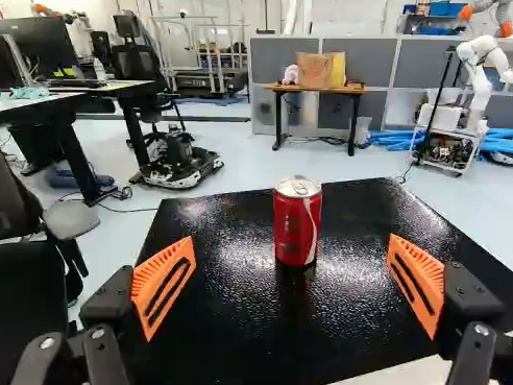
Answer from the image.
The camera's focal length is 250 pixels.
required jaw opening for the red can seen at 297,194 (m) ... 0.053
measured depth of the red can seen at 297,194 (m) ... 0.272
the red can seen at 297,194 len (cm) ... 11.2
